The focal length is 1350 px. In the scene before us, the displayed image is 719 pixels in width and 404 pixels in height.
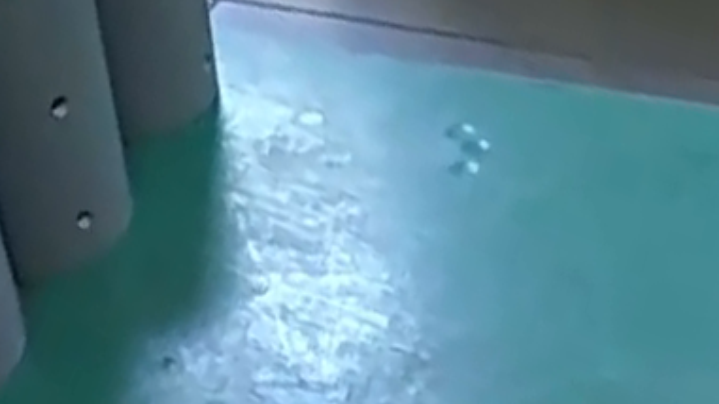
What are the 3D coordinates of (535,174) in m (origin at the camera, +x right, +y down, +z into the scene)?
(0.070, -0.011, 0.535)

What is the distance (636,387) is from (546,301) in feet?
0.163

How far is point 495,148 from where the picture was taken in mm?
555

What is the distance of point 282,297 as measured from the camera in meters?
0.497

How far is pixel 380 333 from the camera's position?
477 millimetres

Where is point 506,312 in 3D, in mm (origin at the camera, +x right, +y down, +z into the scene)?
(52, 39, 477)

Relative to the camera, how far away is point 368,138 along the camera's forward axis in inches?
22.51

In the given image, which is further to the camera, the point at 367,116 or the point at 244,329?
the point at 367,116

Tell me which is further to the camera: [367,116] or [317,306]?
[367,116]

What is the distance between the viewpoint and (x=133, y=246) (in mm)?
530

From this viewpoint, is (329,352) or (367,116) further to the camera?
(367,116)

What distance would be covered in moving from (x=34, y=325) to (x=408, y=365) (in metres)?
0.140

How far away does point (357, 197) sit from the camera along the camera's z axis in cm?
54.2

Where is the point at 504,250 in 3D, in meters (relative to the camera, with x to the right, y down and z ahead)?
(0.054, 0.018, 0.501)

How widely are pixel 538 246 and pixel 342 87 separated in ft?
0.453

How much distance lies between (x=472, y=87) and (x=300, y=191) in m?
0.101

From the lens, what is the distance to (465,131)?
0.572 metres

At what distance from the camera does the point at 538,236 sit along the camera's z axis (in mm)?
507

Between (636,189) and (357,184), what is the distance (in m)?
0.111

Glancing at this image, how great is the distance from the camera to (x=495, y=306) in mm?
480

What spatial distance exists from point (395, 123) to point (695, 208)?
134mm
